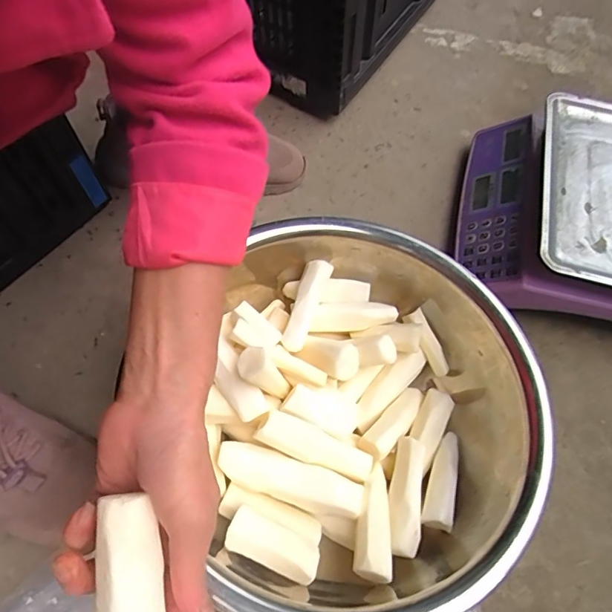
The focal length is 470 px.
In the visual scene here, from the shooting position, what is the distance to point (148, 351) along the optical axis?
10.52 inches

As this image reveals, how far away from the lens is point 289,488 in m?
0.396

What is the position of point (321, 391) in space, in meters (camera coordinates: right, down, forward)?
(0.015, 0.082, 0.446)

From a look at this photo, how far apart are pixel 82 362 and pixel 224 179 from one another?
1.067ft

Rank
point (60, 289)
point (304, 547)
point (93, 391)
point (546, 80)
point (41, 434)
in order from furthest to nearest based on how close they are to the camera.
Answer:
1. point (546, 80)
2. point (60, 289)
3. point (93, 391)
4. point (41, 434)
5. point (304, 547)

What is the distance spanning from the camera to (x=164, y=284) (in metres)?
0.276

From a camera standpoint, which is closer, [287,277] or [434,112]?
[287,277]

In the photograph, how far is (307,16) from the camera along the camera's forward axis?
567 mm

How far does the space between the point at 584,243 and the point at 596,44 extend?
0.474m

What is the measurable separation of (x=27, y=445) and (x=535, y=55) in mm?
854

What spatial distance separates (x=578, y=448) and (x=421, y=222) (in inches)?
12.17

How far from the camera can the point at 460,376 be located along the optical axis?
481mm

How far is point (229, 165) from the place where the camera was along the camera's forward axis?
0.285 m

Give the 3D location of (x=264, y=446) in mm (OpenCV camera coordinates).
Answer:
(-37, 125, 416)

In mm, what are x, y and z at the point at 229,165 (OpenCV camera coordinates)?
(-47, -86, 284)

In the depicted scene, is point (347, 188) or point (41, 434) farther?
point (347, 188)

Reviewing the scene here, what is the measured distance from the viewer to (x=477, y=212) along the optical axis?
1.873 ft

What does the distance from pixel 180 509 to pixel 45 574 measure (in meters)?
0.263

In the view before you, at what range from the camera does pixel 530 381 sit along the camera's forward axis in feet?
1.318

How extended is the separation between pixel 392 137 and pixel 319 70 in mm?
139

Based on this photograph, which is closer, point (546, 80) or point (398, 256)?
point (398, 256)

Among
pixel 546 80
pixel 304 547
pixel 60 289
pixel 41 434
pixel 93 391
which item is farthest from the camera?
pixel 546 80

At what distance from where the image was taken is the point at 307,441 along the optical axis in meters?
0.415
